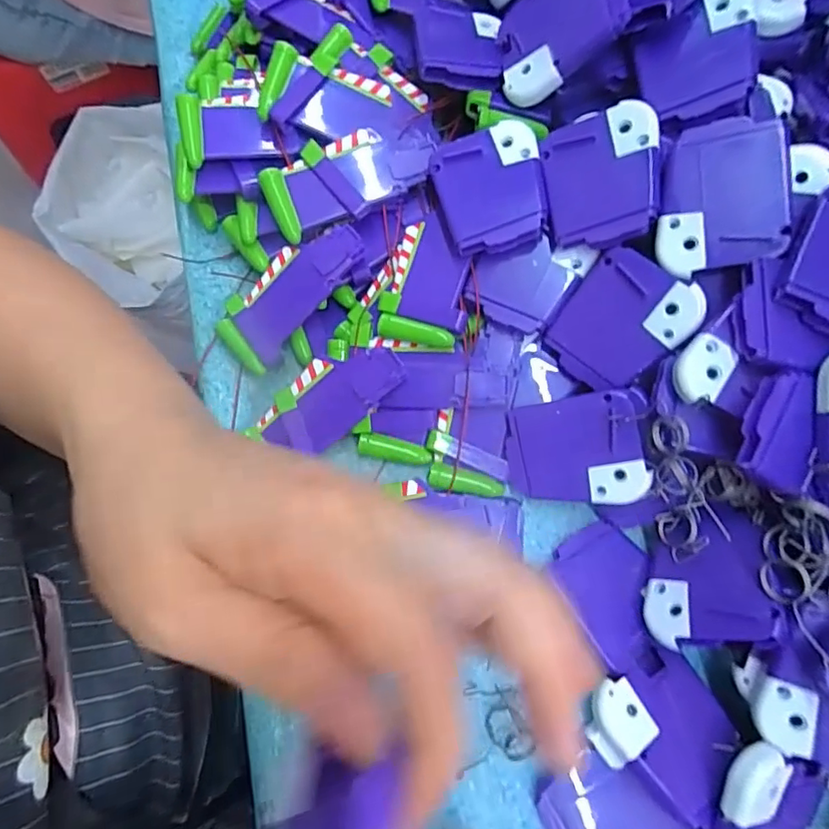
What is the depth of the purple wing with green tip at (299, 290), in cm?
28.9
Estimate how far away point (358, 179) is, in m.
0.282
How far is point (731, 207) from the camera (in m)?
0.236
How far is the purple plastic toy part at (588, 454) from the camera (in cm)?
26.2
